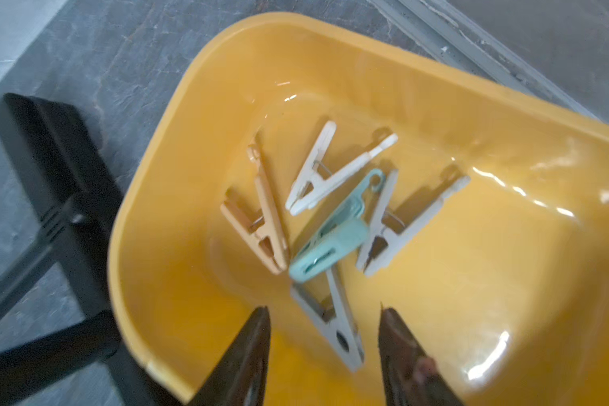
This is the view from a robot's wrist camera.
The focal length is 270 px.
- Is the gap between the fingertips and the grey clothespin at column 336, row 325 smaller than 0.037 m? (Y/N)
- N
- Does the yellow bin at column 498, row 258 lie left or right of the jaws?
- Confirmed: right.
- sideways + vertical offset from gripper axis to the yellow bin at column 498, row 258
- The in-plane displacement from the gripper axis to the yellow bin at column 498, row 258 amounts to 0.095 m to the right and 0.023 m down.
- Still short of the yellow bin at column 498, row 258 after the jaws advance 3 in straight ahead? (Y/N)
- N
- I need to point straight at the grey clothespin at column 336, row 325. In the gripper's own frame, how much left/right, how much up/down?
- Move the gripper 0.004 m to the right and 0.058 m down.
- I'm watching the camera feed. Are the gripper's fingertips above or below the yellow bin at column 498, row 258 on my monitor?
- The gripper's fingertips appear below the yellow bin at column 498, row 258 in the 2D image.
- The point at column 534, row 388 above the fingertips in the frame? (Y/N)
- N.
